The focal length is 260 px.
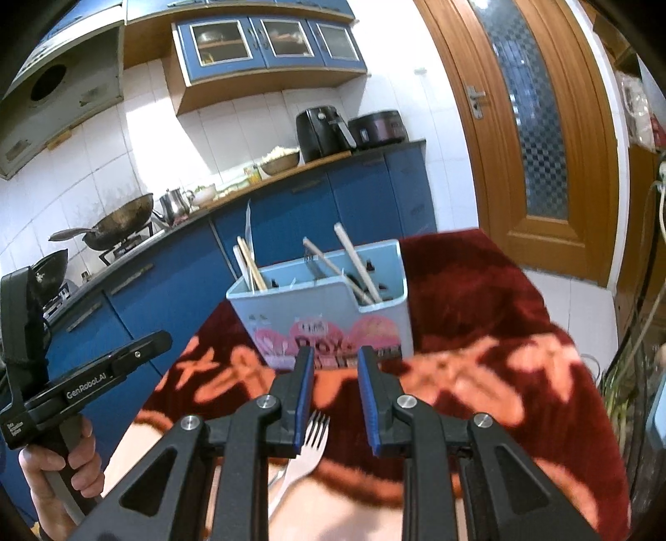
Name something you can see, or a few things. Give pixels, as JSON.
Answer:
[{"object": "silver metal fork", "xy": [306, 454]}]

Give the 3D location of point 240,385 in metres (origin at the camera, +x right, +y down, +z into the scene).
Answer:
(-0.116, 0.120, 0.288)

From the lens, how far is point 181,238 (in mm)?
609

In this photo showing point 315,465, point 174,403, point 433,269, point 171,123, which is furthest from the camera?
point 171,123

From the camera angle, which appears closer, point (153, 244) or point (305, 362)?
point (305, 362)

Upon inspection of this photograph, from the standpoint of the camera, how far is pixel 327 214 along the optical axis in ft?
3.06

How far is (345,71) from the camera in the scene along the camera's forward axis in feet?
3.52

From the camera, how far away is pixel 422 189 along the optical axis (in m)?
1.33

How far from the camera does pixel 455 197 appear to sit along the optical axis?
131.5 centimetres

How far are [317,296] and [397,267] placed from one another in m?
0.09

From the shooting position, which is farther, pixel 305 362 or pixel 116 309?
pixel 116 309

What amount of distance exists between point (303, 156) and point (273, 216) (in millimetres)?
575

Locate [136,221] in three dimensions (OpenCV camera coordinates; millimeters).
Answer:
(-655, -224, 640)

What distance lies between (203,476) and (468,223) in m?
1.60

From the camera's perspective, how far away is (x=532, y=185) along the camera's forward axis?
3.049ft

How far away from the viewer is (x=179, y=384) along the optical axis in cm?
31.8

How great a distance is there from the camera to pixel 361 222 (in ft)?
3.46

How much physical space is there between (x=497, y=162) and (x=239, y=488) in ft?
4.83
